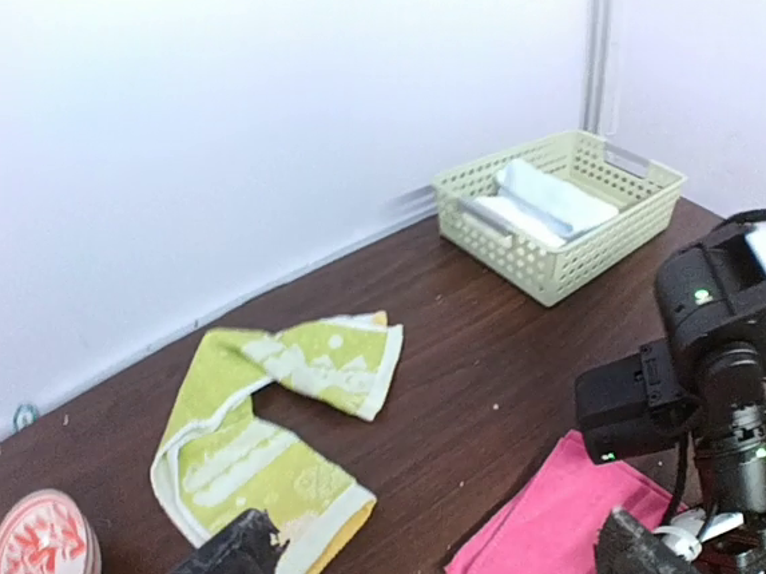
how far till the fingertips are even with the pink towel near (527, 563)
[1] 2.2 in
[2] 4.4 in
2
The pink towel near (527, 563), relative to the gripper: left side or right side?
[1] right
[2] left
1
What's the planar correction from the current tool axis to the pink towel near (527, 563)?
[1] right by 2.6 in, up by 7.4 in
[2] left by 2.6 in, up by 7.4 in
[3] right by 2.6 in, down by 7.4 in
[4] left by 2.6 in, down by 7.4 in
3
